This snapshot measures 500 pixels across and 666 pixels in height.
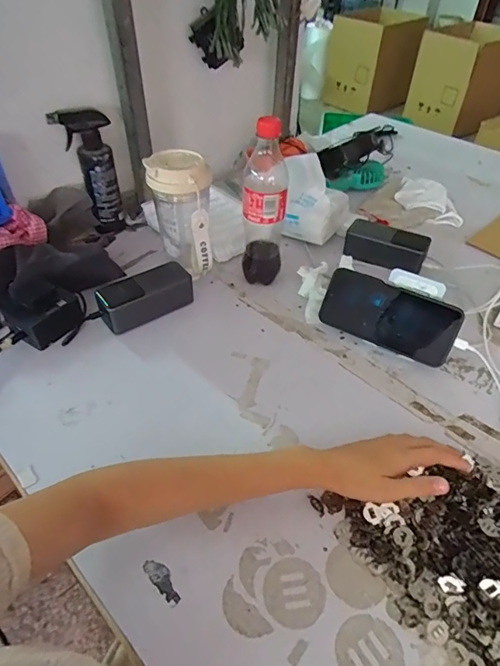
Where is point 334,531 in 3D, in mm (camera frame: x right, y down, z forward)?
(82, 193, 422)

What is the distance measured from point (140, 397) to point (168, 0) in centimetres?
58.3

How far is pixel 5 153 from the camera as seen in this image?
0.660 m

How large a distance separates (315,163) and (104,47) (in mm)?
349

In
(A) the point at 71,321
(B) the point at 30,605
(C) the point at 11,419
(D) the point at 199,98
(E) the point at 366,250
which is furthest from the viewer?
(D) the point at 199,98

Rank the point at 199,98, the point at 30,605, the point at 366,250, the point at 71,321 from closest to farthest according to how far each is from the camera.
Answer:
the point at 30,605, the point at 71,321, the point at 366,250, the point at 199,98

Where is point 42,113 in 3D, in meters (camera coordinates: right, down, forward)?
(-0.293, -0.309, 0.610)

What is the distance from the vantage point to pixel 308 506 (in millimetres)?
437

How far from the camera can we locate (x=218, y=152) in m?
0.898

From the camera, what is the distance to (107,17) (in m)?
0.613

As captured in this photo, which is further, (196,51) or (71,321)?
(196,51)

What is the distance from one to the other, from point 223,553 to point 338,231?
1.822ft

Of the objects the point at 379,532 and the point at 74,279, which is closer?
the point at 379,532

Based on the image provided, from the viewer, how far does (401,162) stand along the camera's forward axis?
995 mm

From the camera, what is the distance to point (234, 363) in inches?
22.31

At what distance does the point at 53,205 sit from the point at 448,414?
679mm

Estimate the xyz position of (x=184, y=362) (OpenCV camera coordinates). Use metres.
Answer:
(-0.085, 0.038, 0.564)

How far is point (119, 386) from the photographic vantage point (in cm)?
53.0

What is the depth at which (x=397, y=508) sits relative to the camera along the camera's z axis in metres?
0.430

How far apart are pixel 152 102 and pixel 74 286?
0.338 meters

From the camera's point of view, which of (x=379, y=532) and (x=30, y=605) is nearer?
(x=30, y=605)

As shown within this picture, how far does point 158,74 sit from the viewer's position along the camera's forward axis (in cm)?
69.9

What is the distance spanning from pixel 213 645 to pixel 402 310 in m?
0.431
